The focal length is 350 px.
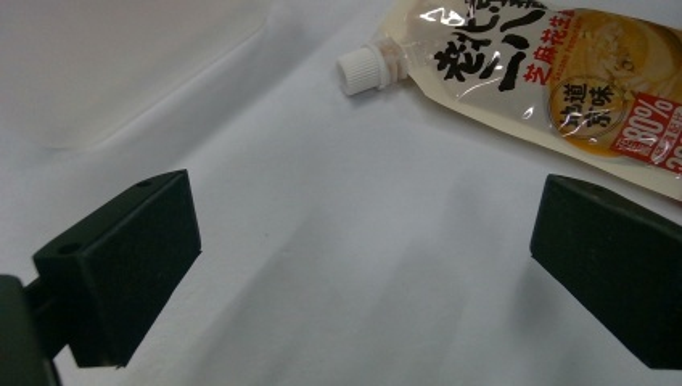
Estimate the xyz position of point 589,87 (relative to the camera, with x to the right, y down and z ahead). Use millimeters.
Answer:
(93, -40, 129)

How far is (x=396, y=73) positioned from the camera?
5.86 inches

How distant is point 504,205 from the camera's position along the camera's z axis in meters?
0.129

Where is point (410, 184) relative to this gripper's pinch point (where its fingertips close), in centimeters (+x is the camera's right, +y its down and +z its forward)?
(1.7, -0.5, 2.5)

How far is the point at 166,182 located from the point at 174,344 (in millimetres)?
66

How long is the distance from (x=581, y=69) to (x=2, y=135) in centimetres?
25.5

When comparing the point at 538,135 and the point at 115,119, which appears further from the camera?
the point at 115,119

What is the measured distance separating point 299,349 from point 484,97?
0.386ft

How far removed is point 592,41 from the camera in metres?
0.136

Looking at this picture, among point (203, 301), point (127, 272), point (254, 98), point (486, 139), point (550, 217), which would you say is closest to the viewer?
point (127, 272)

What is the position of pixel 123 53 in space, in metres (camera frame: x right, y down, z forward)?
(-0.090, -0.057, 0.143)

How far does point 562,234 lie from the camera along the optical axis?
82 millimetres

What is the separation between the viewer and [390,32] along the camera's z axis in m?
0.163

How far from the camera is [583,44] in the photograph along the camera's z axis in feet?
0.446

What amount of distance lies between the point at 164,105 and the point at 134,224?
4.70 inches

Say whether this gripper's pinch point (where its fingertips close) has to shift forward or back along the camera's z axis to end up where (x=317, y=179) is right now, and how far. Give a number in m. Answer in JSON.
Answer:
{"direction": "forward", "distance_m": 0.029}

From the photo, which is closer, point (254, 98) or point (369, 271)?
point (369, 271)

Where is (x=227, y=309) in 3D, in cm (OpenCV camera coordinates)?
(-3.9, 4.0, 11.9)

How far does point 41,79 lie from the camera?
0.126 meters

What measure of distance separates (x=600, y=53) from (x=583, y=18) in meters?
0.022

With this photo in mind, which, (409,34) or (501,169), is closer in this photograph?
(501,169)

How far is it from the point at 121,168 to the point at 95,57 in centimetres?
4.5

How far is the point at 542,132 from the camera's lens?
0.439 ft

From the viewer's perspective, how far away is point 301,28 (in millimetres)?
185

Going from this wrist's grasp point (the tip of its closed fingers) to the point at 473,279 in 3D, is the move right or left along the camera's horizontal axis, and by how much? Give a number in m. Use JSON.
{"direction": "right", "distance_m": 0.035}

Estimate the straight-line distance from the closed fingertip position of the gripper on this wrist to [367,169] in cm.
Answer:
3.1

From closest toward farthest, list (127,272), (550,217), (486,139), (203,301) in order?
(127,272) < (550,217) < (203,301) < (486,139)
